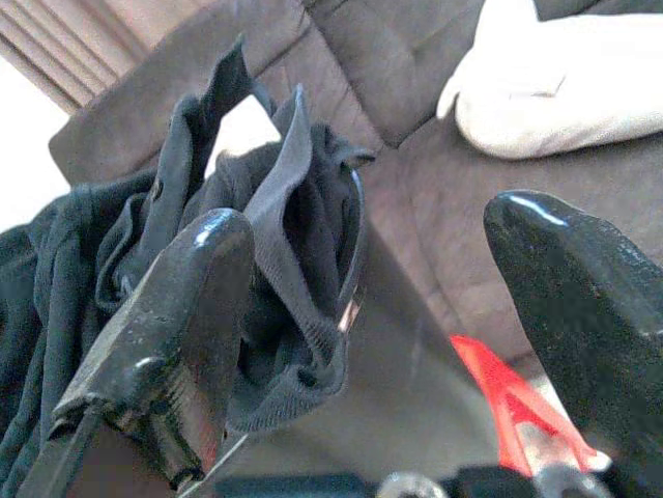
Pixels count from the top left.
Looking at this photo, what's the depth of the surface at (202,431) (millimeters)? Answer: 68 millimeters
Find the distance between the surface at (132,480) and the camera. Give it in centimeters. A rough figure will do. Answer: 6 centimeters
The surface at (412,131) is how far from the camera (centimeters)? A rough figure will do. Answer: 88 centimeters
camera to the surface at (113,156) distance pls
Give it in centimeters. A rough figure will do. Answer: 98 centimeters
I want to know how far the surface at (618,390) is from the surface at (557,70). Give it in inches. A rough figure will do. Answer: 24 inches
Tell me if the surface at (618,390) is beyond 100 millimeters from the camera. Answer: no
